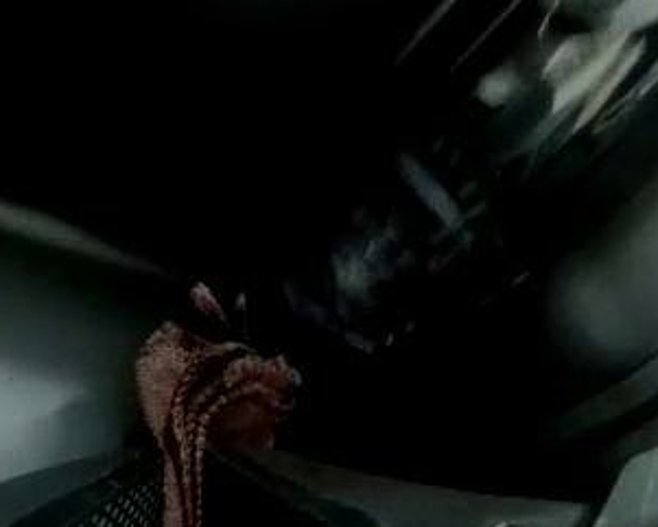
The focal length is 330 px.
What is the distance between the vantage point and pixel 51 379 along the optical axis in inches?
3.92

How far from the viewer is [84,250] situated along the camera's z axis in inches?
5.63

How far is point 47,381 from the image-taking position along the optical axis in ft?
0.32

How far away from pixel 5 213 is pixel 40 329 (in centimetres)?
6.9

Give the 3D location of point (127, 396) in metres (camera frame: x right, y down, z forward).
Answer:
(-0.087, 0.063, 0.124)

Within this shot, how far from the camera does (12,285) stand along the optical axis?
10.3 centimetres

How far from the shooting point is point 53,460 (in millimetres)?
84

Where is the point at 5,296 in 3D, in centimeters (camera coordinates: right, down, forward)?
(-14.0, 1.5, 9.8)

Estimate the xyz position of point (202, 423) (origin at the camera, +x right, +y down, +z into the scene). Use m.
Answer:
(-0.038, 0.053, 0.096)

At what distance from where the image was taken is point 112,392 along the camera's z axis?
0.12m

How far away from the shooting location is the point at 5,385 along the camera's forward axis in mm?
82

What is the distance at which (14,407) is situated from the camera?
0.08 metres

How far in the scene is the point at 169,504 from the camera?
8.5cm
